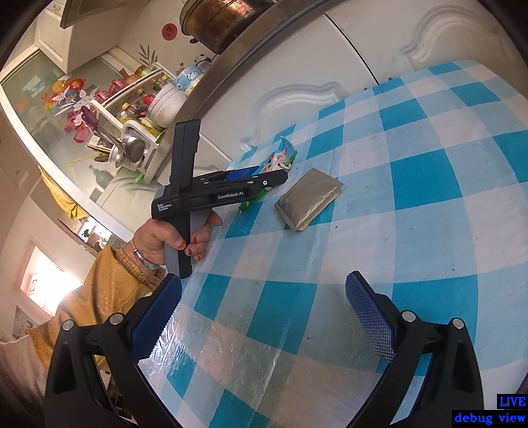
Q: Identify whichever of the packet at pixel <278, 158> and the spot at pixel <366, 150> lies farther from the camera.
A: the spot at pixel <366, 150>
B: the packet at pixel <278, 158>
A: B
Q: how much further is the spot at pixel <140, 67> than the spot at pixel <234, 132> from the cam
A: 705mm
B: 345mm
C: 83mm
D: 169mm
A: D
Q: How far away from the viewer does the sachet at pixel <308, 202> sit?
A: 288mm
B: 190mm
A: B
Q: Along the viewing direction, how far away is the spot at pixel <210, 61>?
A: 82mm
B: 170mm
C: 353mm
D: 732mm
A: D
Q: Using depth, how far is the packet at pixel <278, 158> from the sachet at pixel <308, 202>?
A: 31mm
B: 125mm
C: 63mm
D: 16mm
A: B
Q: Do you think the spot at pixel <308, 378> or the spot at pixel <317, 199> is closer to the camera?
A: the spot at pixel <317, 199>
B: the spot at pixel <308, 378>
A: B
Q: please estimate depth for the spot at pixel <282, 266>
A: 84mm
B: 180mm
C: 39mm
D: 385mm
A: B
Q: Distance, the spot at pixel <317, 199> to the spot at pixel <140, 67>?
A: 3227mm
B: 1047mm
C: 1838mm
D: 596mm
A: B
